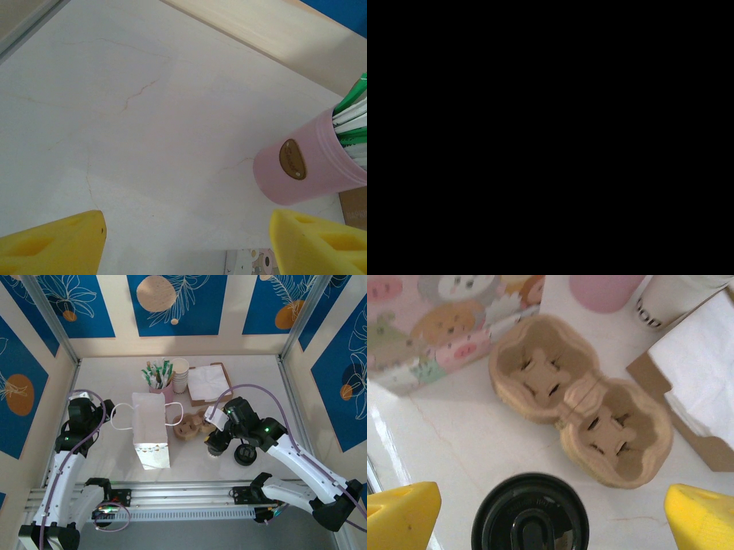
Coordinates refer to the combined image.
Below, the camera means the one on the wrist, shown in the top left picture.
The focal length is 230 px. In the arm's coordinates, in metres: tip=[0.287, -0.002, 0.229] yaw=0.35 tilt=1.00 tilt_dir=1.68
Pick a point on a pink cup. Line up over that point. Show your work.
Pink cup: at (304, 166)
Going straight down, the gripper lands at: (125, 247)
Offset right in the image ~ 0.203 m
Offset up in the image ~ 0.093 m
Image right, in the arm's axes = (cos(yaw), sin(yaw)) = (cos(0.35), sin(0.35)) = (0.939, 0.343)
Image up, in the arm's axes = (-sin(yaw), cos(yaw)) = (-0.343, 0.939)
Move = offset right * image right + offset up * image up = 0.203 * (0.939, 0.343) + 0.093 * (-0.343, 0.939) = (0.159, 0.157) m
Target = tip + move = (0.287, -0.002) + (0.159, 0.157) = (0.446, 0.155) m
Distance to move = sqrt(0.159**2 + 0.157**2) = 0.223 m
Lined up before moving (within 0.02 m)? 0.223 >= 0.02, so no
